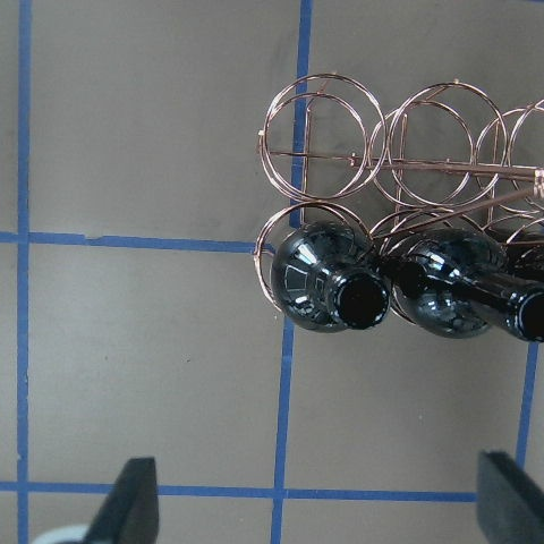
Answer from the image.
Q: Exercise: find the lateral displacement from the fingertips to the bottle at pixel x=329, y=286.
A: 1.3 cm right
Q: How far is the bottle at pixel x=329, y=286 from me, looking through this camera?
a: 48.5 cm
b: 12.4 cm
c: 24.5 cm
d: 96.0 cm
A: c: 24.5 cm
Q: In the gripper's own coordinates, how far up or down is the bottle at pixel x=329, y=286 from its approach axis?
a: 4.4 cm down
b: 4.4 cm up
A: b: 4.4 cm up
